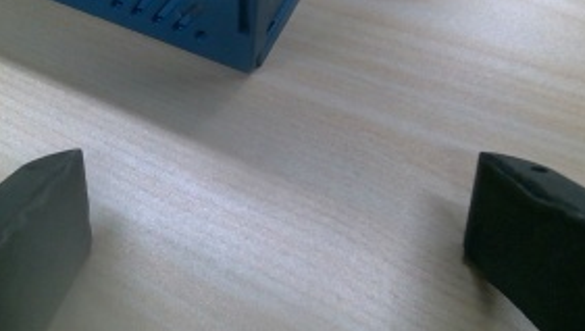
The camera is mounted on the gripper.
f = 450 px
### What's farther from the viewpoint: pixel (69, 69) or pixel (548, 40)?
Pixel (548, 40) is deeper.

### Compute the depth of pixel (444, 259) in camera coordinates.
0.104 meters.

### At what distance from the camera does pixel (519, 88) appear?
Depth: 0.128 meters.

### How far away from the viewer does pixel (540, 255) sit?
The camera is 0.077 meters from pixel (540, 255).

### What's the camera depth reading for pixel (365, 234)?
It's 0.105 meters away.

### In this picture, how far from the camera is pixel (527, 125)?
Looks like 0.123 meters.

